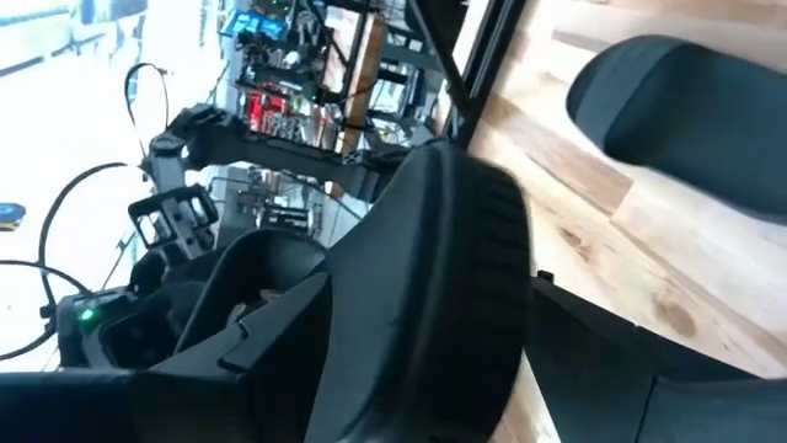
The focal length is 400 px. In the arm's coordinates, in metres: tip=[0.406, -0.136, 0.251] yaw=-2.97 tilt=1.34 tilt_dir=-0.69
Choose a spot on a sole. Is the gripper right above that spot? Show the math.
Sole: pixel (434, 307)
Spot straight below the gripper: right of the picture
Offset right in the picture ≈ 0.023 m (as if seen from straight overhead; perspective puts the point's pixel left of the landing spot)
Offset up in the picture ≈ -0.011 m
Picture right, in the arm's axes = (cos(yaw), sin(yaw)) = (cos(-2.97), sin(-2.97)) = (-0.985, -0.171)
Picture up, in the arm's axes = (-sin(yaw), cos(yaw)) = (0.171, -0.985)
Move = offset right × picture right + offset up × picture up = 0.023 × (-0.985, -0.171) + (-0.011) × (0.171, -0.985) = (-0.025, 0.007) m
New position = tip + move = (0.406, -0.136) + (-0.025, 0.007) = (0.381, -0.129) m
Length of the move = √((-0.025)² + 0.007²) = 0.026 m
Lined up (within 0.02 m)? 0.026 ≥ 0.02, so no
